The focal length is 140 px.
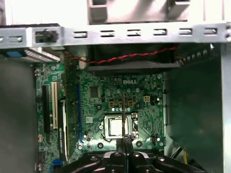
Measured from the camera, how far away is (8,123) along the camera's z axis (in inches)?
7.96

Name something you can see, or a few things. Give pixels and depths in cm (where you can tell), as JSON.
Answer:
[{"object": "slotted metal rail", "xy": [133, 32], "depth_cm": 11.8}, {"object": "red-and-black cable", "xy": [126, 57]}]

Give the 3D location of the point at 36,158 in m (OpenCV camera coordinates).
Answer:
(-0.146, 0.132, 0.265)

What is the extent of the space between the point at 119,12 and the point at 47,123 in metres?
0.258

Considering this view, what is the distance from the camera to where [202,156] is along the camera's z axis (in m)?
0.170

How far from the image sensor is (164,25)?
4.66 inches

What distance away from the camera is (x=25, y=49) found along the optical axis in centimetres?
14.3

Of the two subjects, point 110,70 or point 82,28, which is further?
point 110,70

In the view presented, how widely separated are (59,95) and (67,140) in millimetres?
95

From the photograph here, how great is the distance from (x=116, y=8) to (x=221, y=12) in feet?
0.714

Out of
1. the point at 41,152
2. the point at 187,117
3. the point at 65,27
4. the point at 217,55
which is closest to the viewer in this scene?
the point at 65,27

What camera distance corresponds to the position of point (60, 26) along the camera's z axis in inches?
4.62

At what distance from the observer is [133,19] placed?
0.933 ft

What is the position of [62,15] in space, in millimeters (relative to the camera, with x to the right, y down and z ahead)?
(-105, -147, 286)

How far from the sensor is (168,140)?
289 millimetres

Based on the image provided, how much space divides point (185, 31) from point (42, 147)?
0.300 metres

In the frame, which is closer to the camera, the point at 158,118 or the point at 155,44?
the point at 155,44

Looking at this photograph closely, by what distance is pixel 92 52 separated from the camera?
0.444 ft
